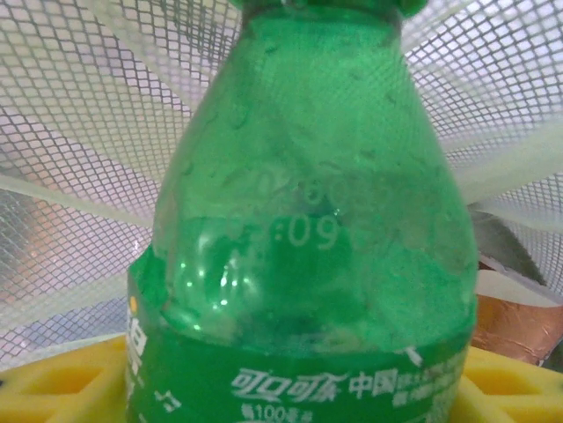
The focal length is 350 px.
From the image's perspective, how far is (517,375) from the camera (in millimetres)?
68

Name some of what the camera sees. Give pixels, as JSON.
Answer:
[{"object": "green bottle", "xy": [308, 238]}]

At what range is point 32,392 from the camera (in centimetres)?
6.3

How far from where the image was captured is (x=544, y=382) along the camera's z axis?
64mm

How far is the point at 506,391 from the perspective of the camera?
69 millimetres

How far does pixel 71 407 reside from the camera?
5.6 cm

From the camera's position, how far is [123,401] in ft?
0.222

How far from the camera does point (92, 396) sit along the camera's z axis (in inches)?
2.35

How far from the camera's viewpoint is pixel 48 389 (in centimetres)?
6.7
